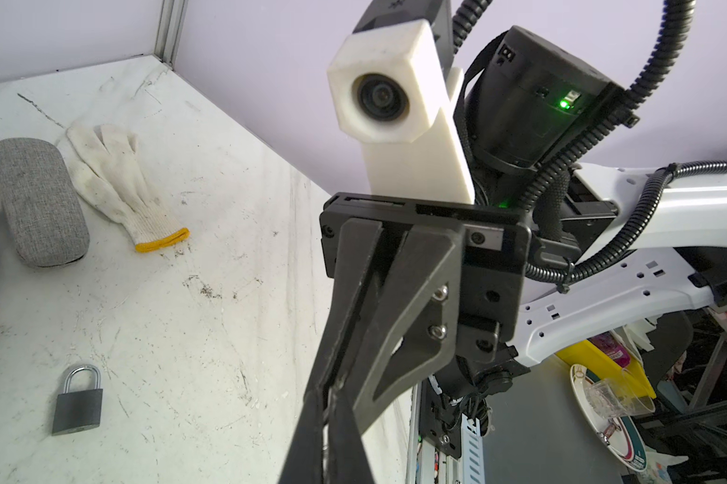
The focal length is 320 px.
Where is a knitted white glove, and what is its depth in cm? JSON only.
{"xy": [114, 187], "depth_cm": 41.2}
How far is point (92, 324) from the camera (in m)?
0.32
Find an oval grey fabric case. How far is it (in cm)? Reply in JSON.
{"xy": [38, 202], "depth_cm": 32.5}
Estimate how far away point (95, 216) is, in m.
0.39
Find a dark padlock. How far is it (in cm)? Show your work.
Position in the image: (77, 407)
Edges: (75, 431), (81, 366)
Apparent size = √((81 − 75)² + (431 − 366)²) = 65 px
Real size ≈ 5.4 cm
Depth = focal length × real size ÷ apparent size = 320 × 5.4 ÷ 65 = 26.6 cm
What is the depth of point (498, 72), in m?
0.17
